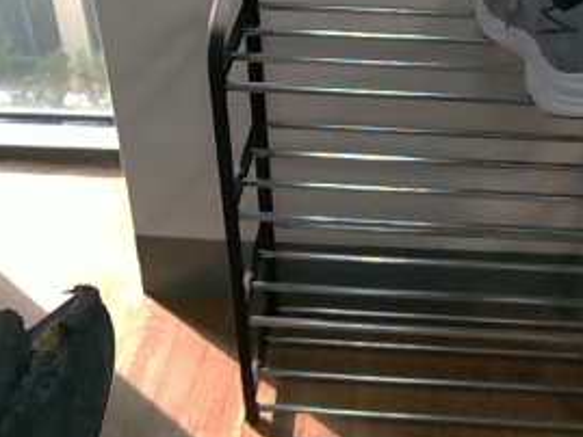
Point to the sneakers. [564, 37]
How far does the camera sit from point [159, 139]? About 107.5 cm
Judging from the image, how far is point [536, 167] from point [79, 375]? About 97.9 cm
